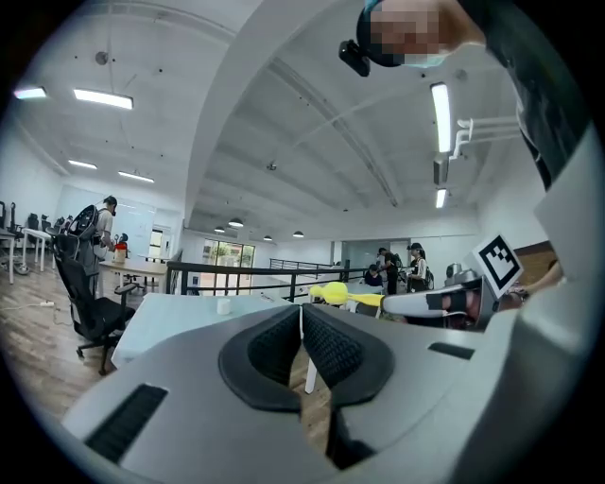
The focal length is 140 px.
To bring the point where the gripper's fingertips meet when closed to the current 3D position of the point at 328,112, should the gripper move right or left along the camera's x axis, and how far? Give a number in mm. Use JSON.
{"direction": "right", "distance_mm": 438}

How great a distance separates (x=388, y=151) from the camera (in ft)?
8.455

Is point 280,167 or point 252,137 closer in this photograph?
point 252,137

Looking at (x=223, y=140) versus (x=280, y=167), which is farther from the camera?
(x=280, y=167)

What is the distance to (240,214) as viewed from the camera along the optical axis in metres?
7.059

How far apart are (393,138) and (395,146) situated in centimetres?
26.5

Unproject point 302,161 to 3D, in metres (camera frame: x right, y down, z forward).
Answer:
(0.083, -2.033, 3.538)

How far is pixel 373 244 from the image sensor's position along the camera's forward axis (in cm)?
603.5

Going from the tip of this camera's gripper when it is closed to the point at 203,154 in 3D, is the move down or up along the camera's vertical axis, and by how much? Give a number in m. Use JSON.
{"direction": "up", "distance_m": 1.019}

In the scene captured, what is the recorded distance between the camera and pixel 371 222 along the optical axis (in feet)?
18.296

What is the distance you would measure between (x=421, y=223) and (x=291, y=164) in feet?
16.345

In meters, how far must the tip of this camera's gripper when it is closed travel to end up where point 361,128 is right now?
3.052

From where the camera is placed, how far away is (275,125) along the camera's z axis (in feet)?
7.894

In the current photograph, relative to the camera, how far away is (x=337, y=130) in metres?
2.093

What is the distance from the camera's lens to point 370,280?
9.754 feet

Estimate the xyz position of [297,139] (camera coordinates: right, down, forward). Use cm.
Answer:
(-5.6, -214.6, 276.2)

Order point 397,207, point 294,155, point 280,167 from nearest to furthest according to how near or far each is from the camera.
1. point 294,155
2. point 280,167
3. point 397,207

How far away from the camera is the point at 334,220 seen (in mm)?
6608

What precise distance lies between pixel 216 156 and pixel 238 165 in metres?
0.705

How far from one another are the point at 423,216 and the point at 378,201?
73.28 inches

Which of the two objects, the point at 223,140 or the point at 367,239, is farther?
the point at 367,239

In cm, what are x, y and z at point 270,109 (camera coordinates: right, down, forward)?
(-51.7, -228.6, 200.0)

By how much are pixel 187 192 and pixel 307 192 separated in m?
3.776

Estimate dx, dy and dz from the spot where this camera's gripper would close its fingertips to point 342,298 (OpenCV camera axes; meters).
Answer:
(0.054, 0.036, 0.082)

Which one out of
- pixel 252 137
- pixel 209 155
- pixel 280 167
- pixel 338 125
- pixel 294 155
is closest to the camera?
pixel 209 155

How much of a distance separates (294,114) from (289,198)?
3753 millimetres

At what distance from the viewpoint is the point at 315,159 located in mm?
3311
